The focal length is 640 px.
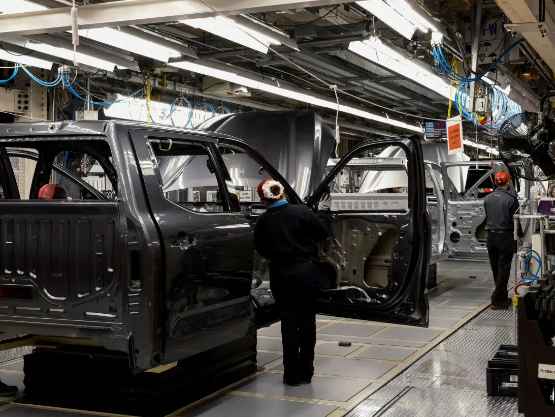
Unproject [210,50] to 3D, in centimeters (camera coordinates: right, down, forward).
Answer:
(-108, -255, 1042)

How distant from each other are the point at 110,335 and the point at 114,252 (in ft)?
1.64

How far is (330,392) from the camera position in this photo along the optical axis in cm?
511

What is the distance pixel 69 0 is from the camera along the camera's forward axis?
6.60 meters

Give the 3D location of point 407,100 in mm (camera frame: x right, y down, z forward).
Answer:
(3133, -2591, 15498)

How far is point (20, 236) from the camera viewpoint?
13.8 ft

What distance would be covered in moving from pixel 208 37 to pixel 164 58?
1.62 meters

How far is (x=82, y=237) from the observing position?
405 centimetres

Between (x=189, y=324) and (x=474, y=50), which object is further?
(x=474, y=50)

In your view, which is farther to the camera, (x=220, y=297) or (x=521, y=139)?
(x=521, y=139)

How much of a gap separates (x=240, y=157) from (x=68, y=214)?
3.21 m

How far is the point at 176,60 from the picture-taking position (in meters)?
8.54

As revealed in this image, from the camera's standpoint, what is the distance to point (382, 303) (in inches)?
216

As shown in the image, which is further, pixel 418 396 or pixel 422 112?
pixel 422 112

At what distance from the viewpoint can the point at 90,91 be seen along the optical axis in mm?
11065

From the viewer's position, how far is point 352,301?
5.67 m

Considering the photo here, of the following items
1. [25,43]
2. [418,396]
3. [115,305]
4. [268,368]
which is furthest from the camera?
[25,43]

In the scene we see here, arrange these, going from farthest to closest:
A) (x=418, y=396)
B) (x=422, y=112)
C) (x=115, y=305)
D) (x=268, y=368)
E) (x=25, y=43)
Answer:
1. (x=422, y=112)
2. (x=25, y=43)
3. (x=268, y=368)
4. (x=418, y=396)
5. (x=115, y=305)

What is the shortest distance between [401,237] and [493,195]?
3662mm

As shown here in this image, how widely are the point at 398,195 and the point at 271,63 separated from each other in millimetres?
2836

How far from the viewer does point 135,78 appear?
34.9 feet

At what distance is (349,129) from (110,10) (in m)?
13.8

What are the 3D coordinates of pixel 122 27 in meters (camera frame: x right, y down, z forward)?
(-1.68, -1.96, 6.98)
